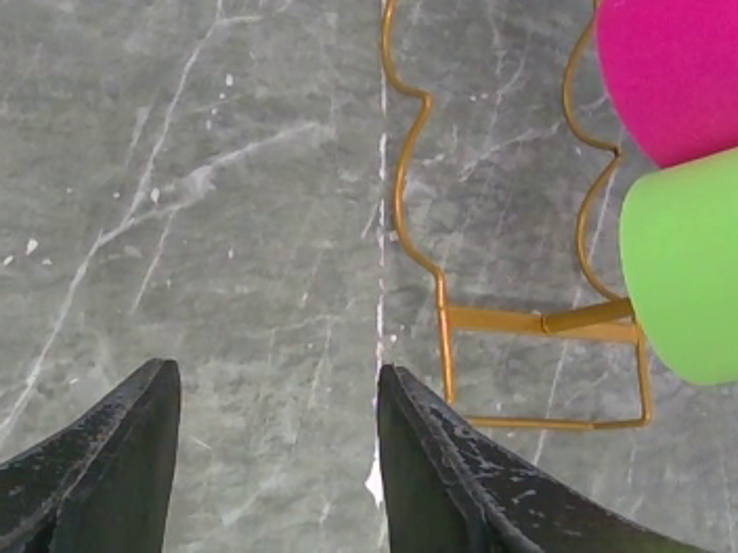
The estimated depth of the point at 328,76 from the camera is 48 centimeters.
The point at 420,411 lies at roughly 12 centimeters from the camera.
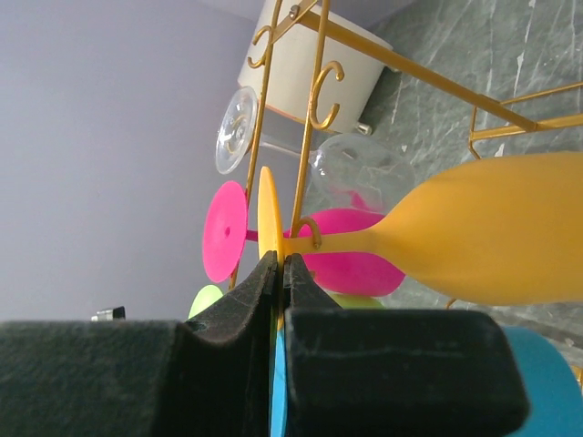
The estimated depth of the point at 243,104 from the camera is 29 centimeters.
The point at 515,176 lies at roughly 16 centimeters from the camera.
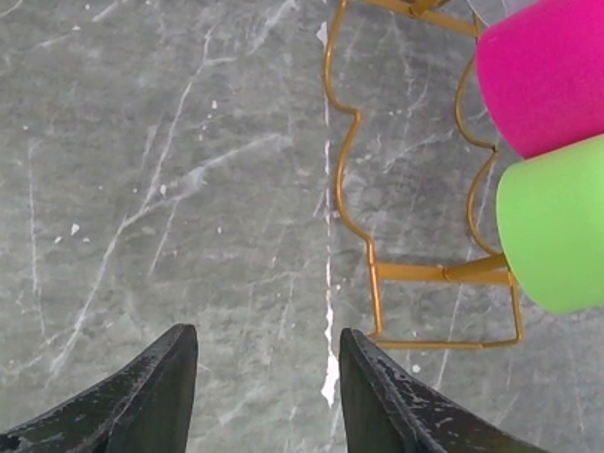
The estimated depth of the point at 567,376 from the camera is 57 centimeters.
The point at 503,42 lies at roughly 31 centimeters from the camera.
